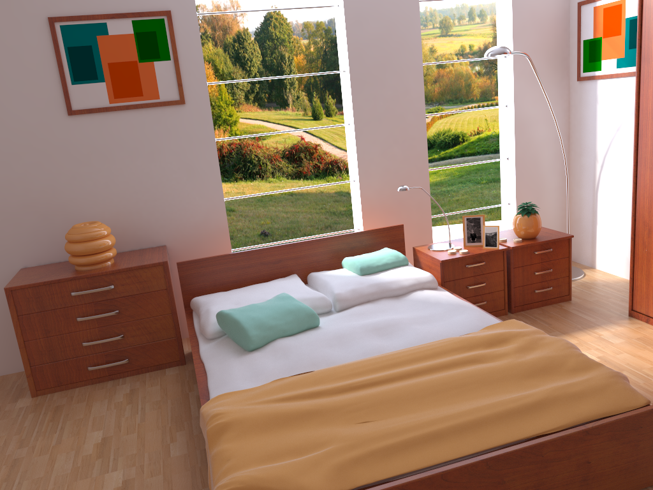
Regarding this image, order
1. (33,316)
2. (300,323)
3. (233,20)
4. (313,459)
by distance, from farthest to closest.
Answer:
(233,20) > (33,316) > (300,323) > (313,459)

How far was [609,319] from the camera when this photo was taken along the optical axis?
10.6ft

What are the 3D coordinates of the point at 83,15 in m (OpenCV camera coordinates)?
(-1.32, -1.25, 3.08)

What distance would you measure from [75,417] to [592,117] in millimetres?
3694

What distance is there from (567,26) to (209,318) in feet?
10.4

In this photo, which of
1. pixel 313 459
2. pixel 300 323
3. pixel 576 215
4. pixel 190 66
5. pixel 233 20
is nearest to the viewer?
pixel 313 459

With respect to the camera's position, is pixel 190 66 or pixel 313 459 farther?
pixel 190 66

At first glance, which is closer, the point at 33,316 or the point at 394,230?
the point at 33,316

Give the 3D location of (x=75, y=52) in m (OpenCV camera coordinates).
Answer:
(-1.38, -1.06, 3.11)

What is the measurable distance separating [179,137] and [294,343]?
5.02ft

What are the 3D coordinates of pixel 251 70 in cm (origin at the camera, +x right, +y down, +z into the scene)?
(-72, -167, 542)

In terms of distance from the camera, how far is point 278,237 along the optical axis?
19.2 feet

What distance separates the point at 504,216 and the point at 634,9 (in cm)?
158

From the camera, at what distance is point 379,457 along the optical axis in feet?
5.58

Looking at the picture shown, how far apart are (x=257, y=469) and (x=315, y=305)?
1325 mm

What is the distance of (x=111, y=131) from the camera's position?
3.25 meters

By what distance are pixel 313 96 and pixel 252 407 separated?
13.6 ft

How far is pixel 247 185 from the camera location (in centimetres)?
563

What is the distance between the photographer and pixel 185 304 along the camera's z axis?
332cm

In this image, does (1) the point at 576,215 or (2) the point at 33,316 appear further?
(1) the point at 576,215

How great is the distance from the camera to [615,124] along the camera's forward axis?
3719mm

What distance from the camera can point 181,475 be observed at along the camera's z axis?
7.35 ft

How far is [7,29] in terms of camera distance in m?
3.00
